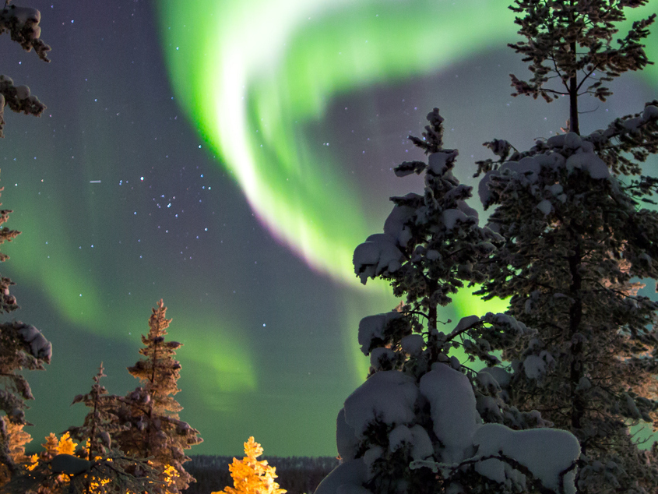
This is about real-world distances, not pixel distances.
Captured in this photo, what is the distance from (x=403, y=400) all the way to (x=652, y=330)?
1599cm

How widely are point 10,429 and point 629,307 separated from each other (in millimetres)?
39190

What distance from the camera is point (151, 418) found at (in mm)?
34440

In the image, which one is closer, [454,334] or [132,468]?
[454,334]

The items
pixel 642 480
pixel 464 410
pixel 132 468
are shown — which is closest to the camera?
pixel 464 410

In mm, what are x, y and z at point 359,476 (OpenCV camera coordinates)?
(564, 3382, 11616)

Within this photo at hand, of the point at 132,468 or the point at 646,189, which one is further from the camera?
the point at 132,468

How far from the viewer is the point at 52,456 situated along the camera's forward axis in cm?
2037

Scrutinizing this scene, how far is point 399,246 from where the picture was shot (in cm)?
1247

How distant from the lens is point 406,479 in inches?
446

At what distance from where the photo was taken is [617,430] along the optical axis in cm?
1358

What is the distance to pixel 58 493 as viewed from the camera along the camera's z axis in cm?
2077

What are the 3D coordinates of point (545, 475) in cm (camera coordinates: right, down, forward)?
(222, 230, 750)

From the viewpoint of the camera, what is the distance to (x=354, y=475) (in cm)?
1170

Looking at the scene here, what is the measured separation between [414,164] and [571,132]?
3481mm

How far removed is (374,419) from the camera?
11567mm

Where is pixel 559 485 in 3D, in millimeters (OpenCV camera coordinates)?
(2340, 2387, 7420)

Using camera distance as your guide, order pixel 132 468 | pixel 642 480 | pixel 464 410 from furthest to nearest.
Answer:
pixel 132 468
pixel 642 480
pixel 464 410

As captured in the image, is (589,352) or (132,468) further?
(132,468)

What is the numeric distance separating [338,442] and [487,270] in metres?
3.63

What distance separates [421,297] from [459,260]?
0.86 meters

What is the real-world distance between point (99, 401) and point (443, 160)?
19.8 metres

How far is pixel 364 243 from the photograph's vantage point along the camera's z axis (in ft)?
41.6
